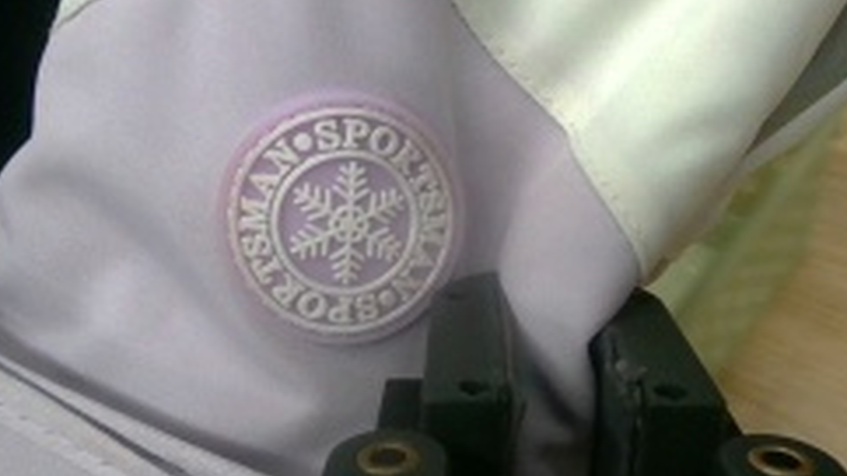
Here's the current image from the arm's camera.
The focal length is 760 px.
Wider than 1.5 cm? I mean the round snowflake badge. yes
